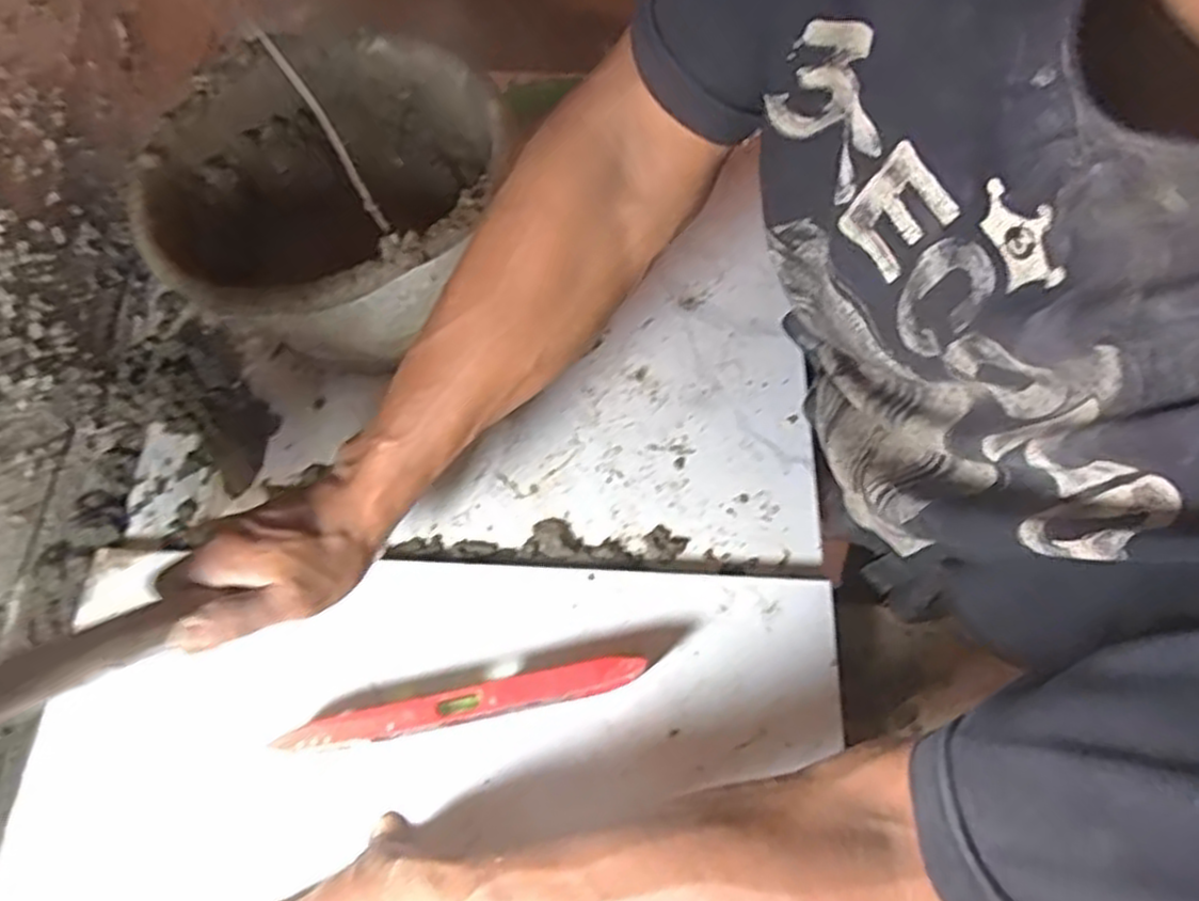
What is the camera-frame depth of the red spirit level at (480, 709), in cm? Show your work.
Edge pixels: (271, 745), (647, 666)
Physical size across the line of sight ≈ 23.4 cm
Size in the image = √((647 − 271)² + (745 − 666)²) = 384 px
Focal length ≈ 800 px
Depth = focal length × physical size / size in the image = 800 × 23.4 / 384 = 48.8 cm
